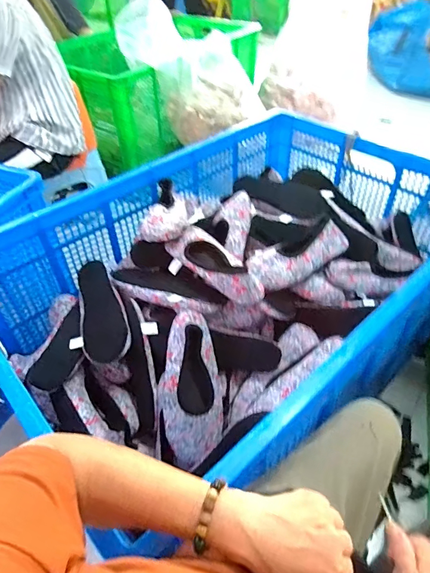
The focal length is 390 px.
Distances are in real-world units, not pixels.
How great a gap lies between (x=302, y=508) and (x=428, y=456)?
792 mm

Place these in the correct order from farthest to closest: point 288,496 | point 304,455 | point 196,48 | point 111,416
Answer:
point 196,48
point 111,416
point 304,455
point 288,496

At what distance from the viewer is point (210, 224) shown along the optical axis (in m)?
0.937

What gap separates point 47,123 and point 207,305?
3.328ft

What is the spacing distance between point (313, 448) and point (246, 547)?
0.832 feet

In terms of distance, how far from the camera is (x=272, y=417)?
0.490 meters

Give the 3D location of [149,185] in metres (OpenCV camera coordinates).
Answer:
(-0.161, -0.247, 0.963)

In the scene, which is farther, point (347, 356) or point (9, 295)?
point (9, 295)

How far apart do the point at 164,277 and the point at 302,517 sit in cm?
65.7

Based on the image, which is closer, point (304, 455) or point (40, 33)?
point (304, 455)

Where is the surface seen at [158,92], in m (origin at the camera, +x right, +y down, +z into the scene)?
(-0.244, -0.840, 1.705)

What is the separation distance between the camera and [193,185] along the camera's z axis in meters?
1.087

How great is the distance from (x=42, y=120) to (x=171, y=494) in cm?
138.3

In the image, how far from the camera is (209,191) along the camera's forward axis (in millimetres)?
1143

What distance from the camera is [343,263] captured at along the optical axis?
87.0cm

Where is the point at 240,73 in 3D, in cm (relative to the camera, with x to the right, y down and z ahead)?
(12.2, -100.0, 184.8)

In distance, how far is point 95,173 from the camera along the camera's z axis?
162.9cm

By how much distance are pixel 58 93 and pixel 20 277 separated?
2.678ft

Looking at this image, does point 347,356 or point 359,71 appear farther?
point 359,71

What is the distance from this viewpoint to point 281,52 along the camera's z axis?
2013mm

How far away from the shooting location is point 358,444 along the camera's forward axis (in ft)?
1.758

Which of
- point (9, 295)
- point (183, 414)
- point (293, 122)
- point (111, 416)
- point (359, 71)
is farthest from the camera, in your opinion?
point (359, 71)

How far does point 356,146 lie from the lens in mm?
1105
